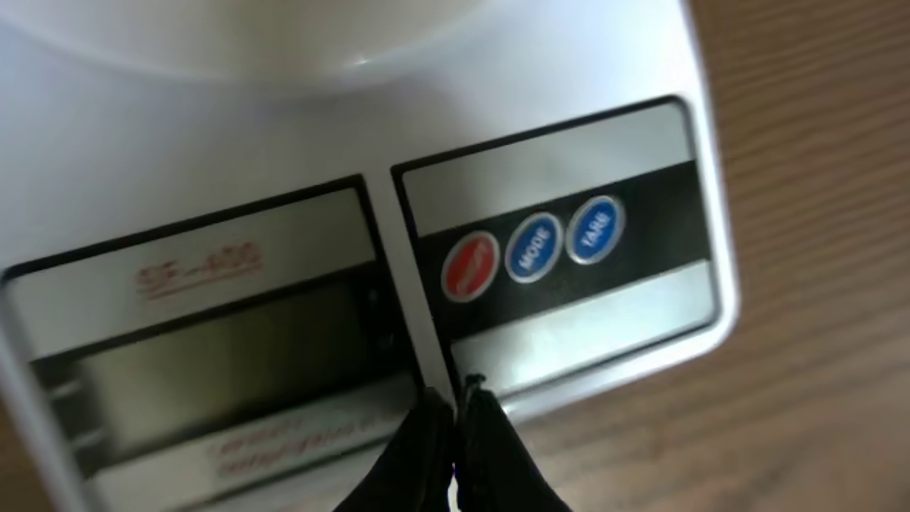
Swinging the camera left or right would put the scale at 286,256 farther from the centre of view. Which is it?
right
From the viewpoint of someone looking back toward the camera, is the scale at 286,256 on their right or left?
right
